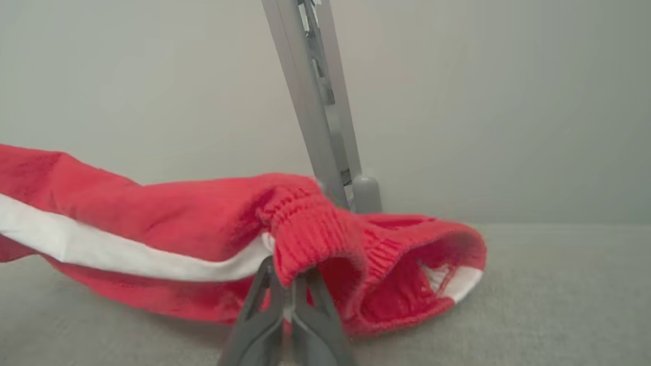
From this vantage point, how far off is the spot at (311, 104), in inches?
20.1in.

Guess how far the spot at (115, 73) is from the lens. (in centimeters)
58.5cm.

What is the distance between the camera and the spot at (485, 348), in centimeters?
15.3cm.

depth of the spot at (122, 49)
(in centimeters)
55.5cm.

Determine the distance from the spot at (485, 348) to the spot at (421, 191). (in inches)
15.6in.

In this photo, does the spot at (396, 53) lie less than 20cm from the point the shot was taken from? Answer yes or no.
No.

